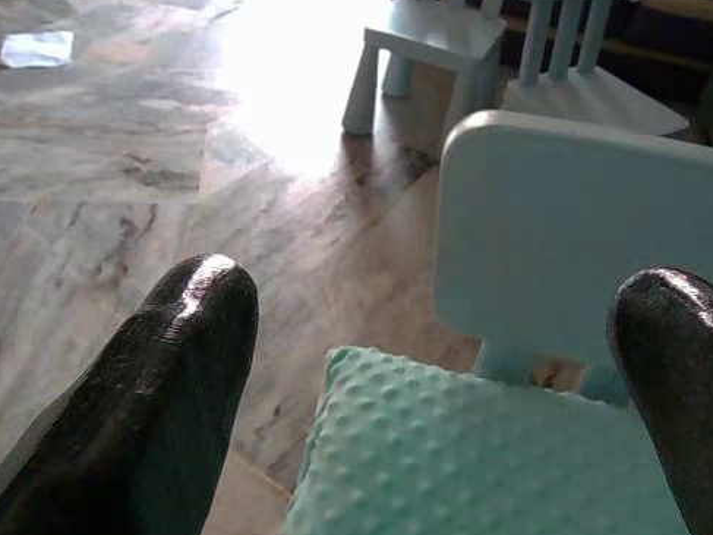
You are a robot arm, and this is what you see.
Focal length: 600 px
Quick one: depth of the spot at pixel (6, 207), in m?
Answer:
It's 1.256 m away.
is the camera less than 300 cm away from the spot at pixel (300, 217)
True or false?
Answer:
True
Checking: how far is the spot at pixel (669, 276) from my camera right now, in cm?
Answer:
Roughly 9.4 cm from the viewpoint.
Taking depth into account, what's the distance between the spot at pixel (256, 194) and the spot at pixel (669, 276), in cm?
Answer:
Estimated: 130.4 cm.
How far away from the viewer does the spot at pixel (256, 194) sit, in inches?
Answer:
About 53.5 in from the camera.
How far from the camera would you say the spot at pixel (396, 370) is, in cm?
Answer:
Depth: 48.6 cm.
